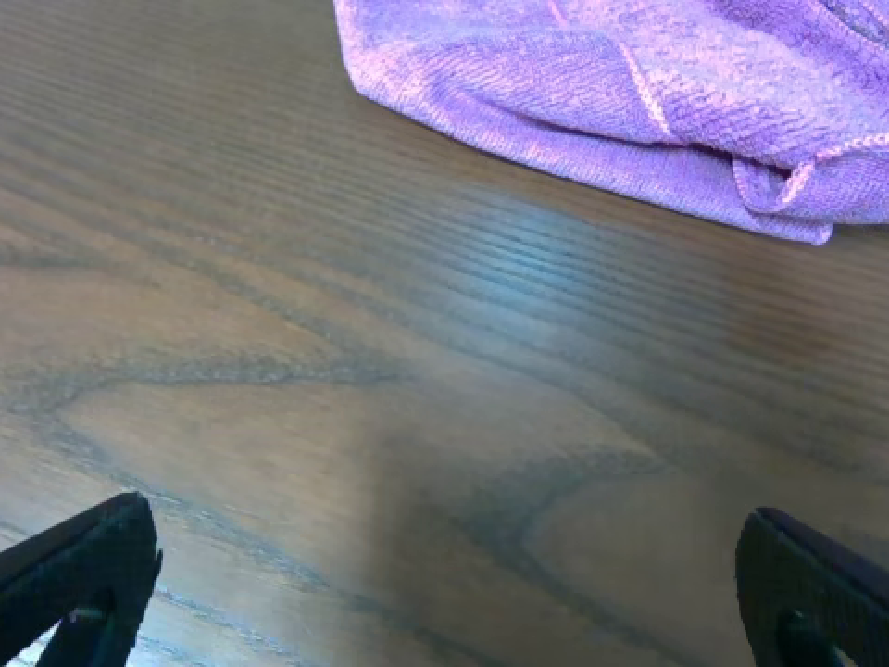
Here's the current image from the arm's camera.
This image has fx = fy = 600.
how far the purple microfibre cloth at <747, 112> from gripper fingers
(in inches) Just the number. 6.7
